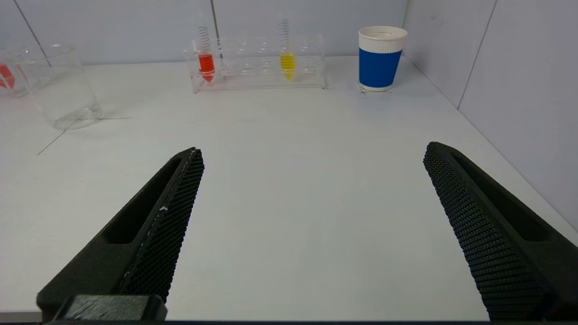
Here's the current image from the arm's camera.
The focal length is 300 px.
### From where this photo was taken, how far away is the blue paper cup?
44.7 centimetres

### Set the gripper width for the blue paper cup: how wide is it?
6.3 centimetres

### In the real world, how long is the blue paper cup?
10.9 centimetres

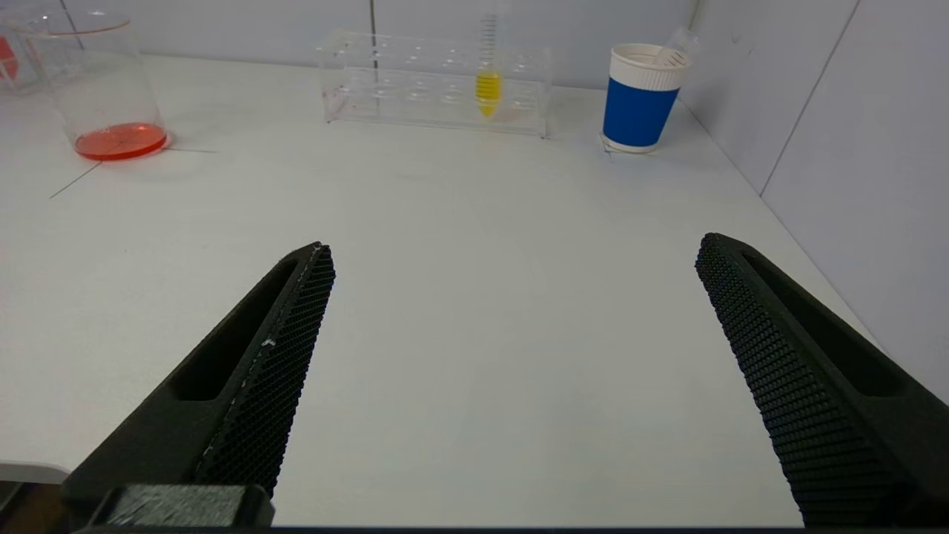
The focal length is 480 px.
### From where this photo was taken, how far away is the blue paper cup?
44.9 centimetres

